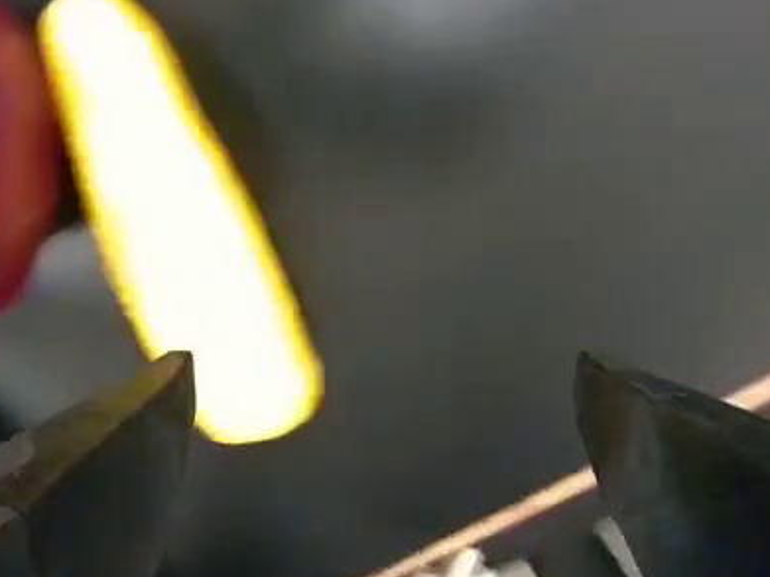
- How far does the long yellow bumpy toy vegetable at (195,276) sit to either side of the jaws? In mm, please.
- Left by 44 mm
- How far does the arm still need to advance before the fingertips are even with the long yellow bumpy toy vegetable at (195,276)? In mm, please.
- 53 mm
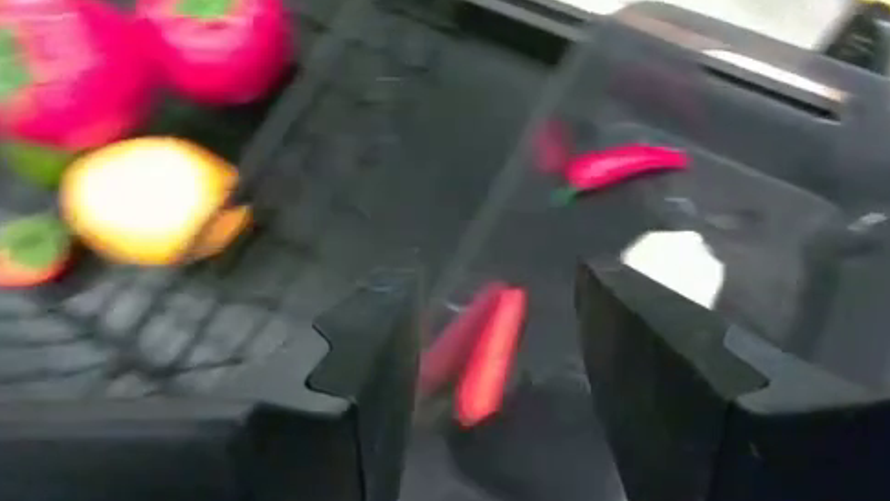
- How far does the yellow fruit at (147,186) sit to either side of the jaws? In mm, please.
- Left by 144 mm
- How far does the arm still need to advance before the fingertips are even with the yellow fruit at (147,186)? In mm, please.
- 145 mm
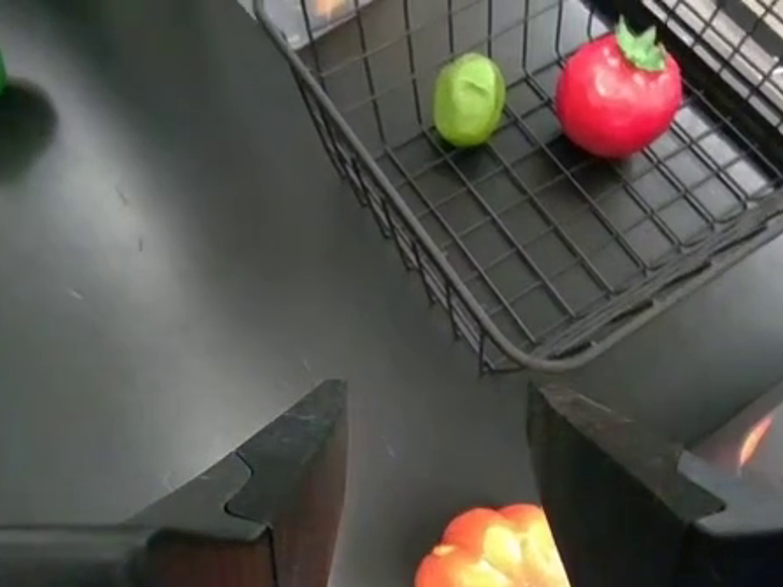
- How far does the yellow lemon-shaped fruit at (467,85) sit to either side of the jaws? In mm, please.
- Right by 29 mm
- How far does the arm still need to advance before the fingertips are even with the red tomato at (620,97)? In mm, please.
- 240 mm
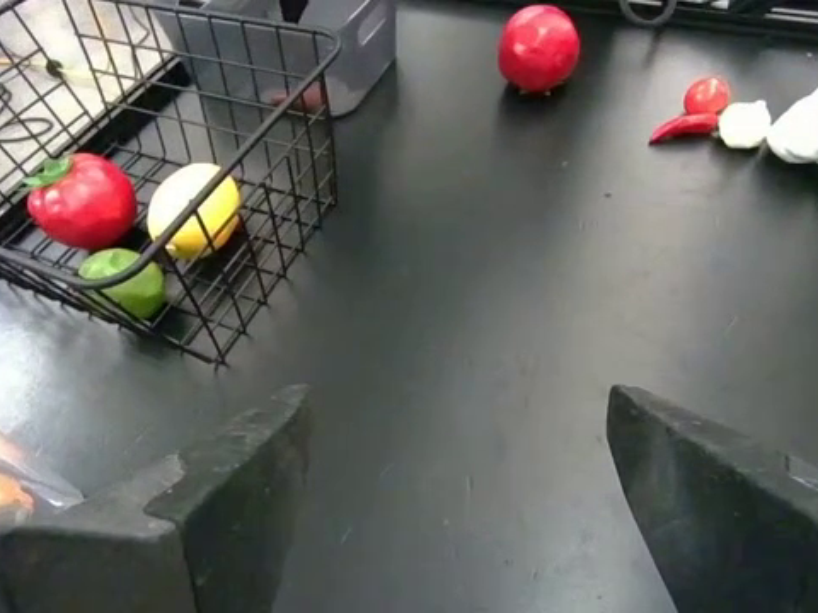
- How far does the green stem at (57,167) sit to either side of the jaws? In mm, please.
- Left by 263 mm
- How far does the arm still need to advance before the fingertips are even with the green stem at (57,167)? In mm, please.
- 302 mm
